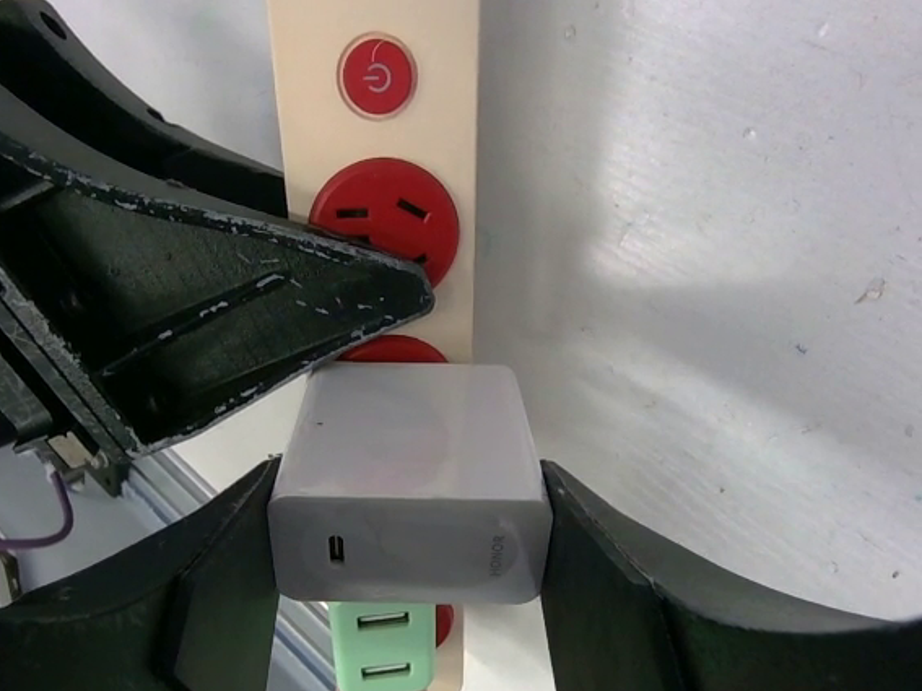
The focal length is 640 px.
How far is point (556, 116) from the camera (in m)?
0.17
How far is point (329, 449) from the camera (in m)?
0.13
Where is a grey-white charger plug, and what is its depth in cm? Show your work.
Pixel: (410, 496)
Edge pixels: (275, 483), (542, 483)
Apparent size = 542 - 275 = 267 px
Actual size ≈ 5.2 cm
Depth = focal length * actual size / apparent size = 640 * 5.2 / 267 = 12.5 cm
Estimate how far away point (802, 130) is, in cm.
14.2
